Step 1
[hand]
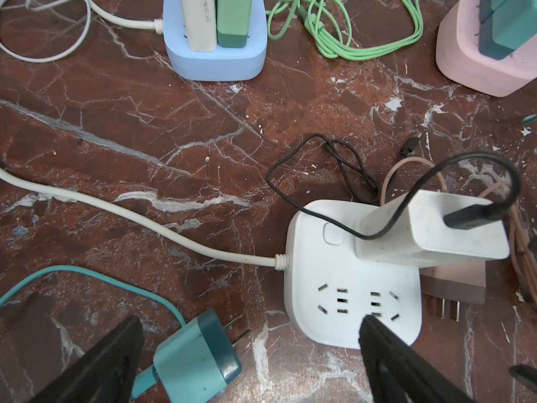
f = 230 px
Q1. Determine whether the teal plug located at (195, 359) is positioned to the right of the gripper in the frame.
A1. No

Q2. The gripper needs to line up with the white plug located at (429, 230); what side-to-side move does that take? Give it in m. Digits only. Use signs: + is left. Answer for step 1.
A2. -0.094

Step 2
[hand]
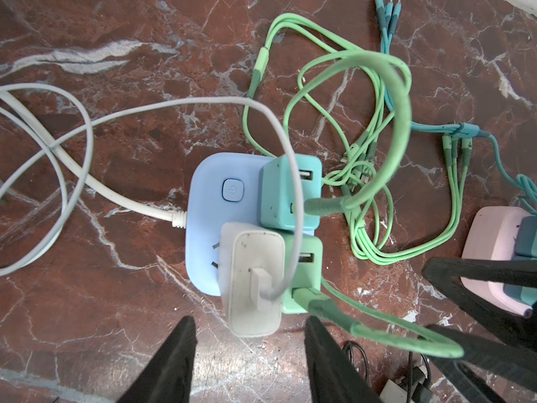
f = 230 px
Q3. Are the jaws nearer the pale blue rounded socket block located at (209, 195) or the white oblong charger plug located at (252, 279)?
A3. white oblong charger plug

